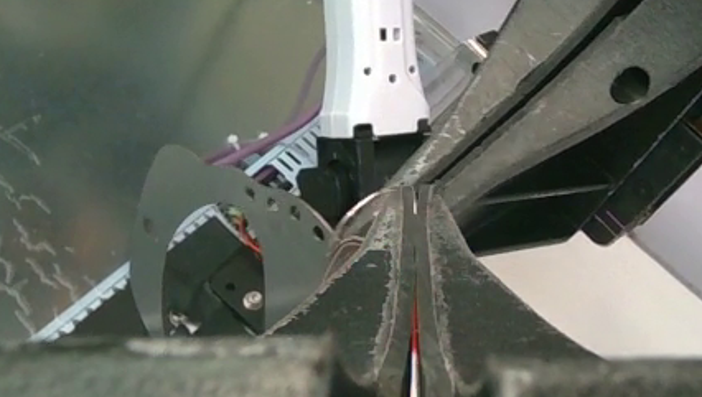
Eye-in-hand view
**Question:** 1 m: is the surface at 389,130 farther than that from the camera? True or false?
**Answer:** false

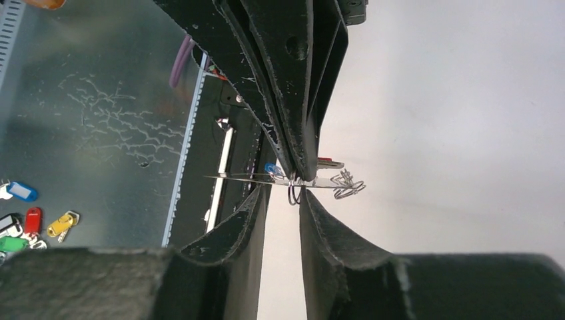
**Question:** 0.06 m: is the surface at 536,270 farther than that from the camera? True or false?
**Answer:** false

